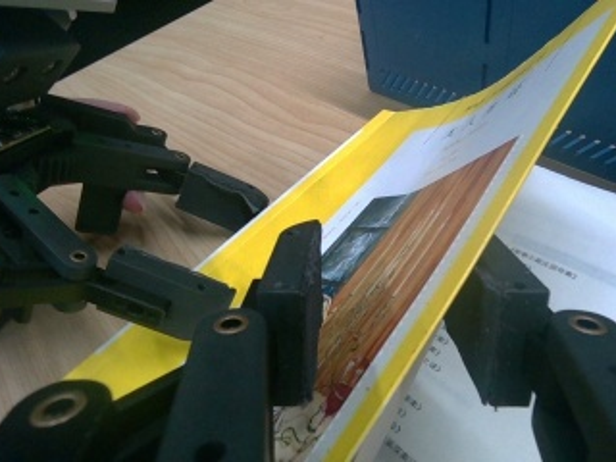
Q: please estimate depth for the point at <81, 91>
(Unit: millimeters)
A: 372 mm
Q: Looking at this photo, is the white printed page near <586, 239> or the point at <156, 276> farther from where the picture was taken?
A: the white printed page near <586, 239>
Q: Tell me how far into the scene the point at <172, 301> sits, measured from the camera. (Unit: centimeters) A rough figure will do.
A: 14 cm
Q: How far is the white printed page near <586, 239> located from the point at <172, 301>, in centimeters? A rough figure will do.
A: 16 cm
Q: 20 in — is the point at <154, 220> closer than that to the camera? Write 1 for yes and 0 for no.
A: 1
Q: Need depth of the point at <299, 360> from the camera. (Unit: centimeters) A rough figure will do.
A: 7 cm
